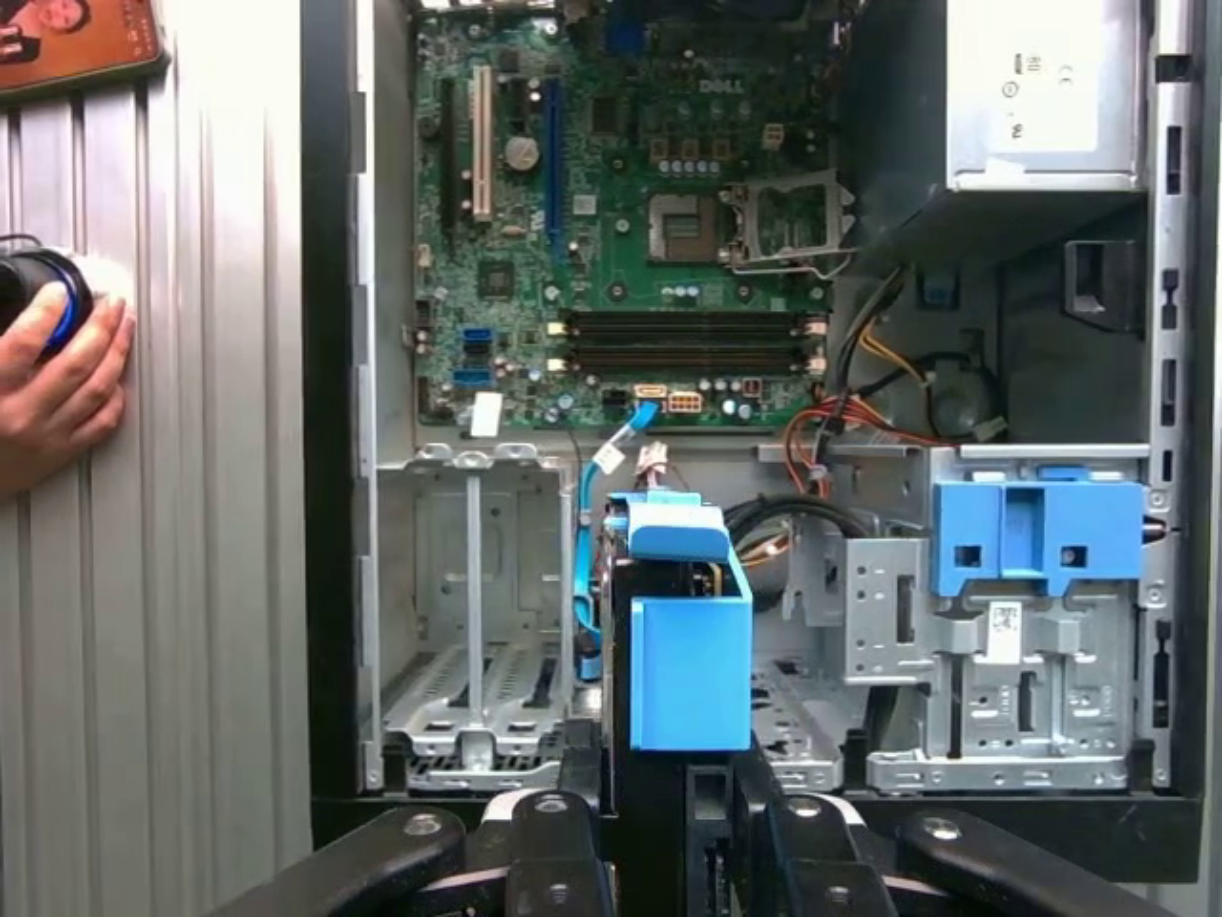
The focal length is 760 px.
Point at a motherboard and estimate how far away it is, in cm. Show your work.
Pixel: (631, 199)
Opposite edges: (417, 217), (846, 226)
Apparent span = √((846 - 417)² + (226 - 217)²) = 429 px
Real span ≈ 24.7 cm
Depth = focal length · real span / apparent span = 760 · 24.7 / 429 = 43.8 cm
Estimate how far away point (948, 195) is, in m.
0.312
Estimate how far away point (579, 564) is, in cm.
38.8
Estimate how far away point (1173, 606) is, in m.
0.300
